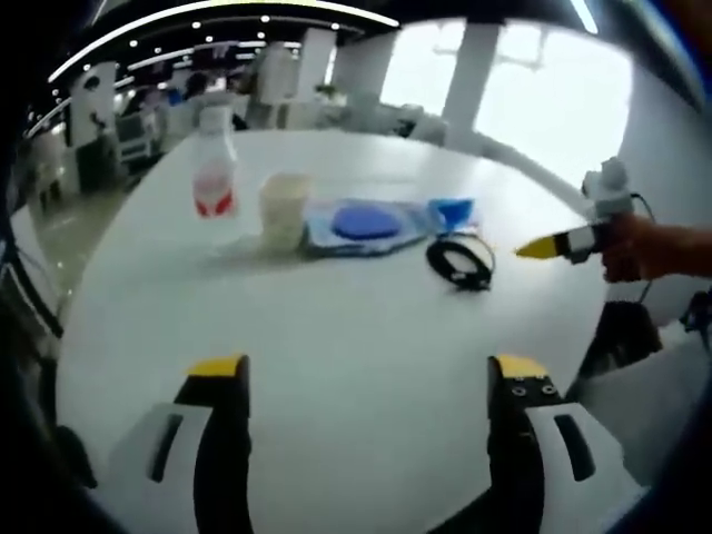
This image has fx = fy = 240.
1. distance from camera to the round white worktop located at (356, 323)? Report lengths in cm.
22.8 cm
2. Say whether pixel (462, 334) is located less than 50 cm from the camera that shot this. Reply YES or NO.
YES
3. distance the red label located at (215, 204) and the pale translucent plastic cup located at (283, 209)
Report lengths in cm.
7.7 cm
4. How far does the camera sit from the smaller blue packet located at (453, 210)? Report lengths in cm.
42.2 cm
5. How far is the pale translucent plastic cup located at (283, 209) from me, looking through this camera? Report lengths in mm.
241 mm
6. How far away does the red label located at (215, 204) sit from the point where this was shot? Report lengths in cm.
20.8 cm
